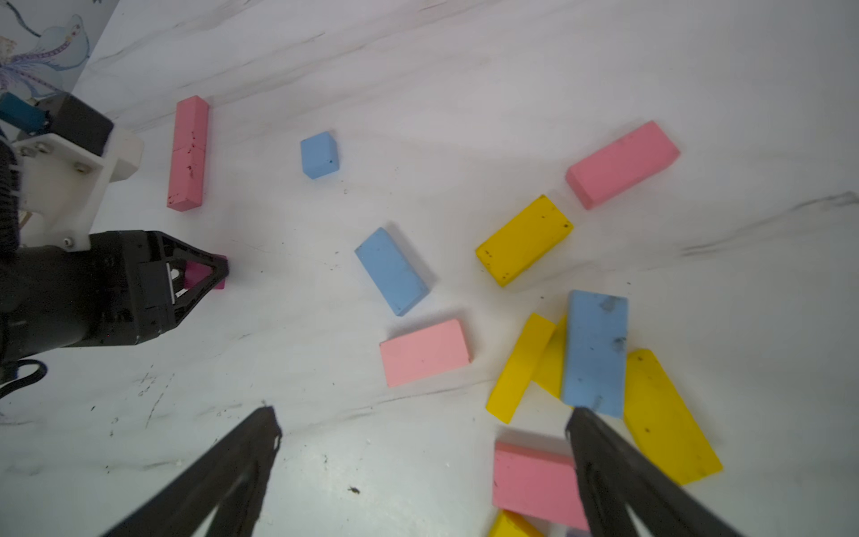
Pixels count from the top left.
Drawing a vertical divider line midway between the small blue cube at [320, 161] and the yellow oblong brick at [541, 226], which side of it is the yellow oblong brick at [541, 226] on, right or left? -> Right.
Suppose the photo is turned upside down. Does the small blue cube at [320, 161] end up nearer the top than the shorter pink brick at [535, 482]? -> No.
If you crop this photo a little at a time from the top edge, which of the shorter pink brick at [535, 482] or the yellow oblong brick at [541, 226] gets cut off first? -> The yellow oblong brick.
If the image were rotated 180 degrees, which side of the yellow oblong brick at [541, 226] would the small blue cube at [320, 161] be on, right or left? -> Right.
